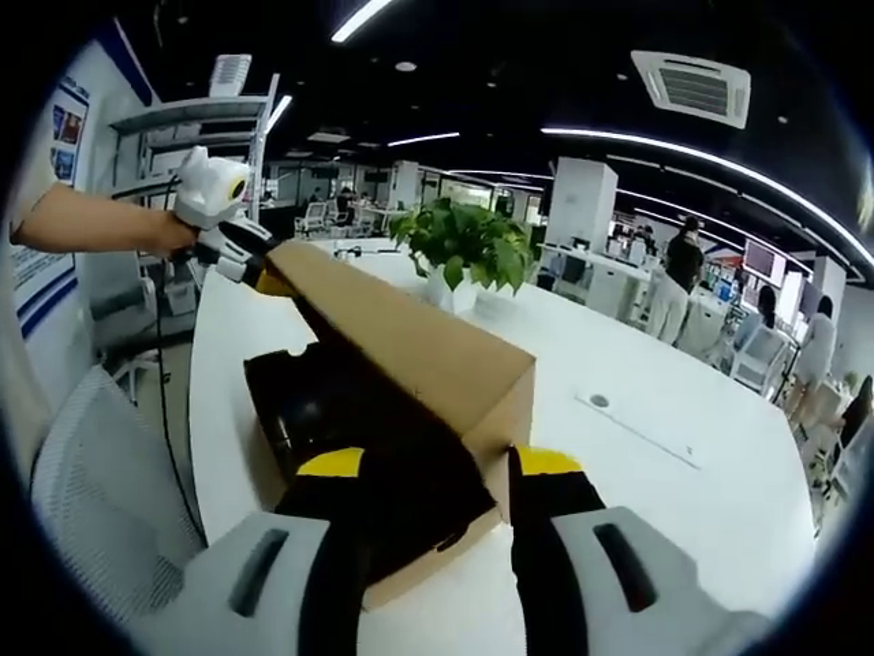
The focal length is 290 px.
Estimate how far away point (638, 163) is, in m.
3.550
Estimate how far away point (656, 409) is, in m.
0.430
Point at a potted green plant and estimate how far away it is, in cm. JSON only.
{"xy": [471, 246], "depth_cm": 65.1}
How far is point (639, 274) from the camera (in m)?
2.563
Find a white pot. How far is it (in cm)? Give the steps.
Position in the image: (459, 301)
Endpoints: (428, 287), (475, 294)
Span in pixels = √((475 - 428)² + (294 - 287)²) = 48 px
True span ≈ 12.8 cm
Distance = focal length · true span / span in pixels = 290 · 12.8 / 48 = 77.3 cm
